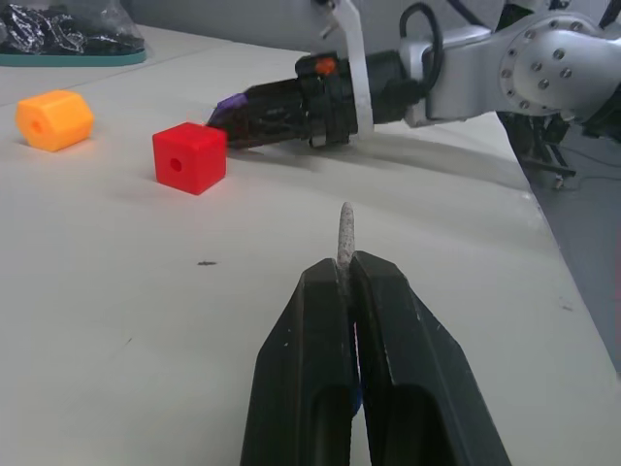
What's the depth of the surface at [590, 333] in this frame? approx. 15.8 cm
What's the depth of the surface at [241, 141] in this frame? approx. 25.5 cm
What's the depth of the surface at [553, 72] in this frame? approx. 22.0 cm
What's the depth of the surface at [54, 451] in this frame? approx. 9.9 cm
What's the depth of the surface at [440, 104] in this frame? approx. 25.4 cm
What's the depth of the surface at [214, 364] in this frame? approx. 12.5 cm
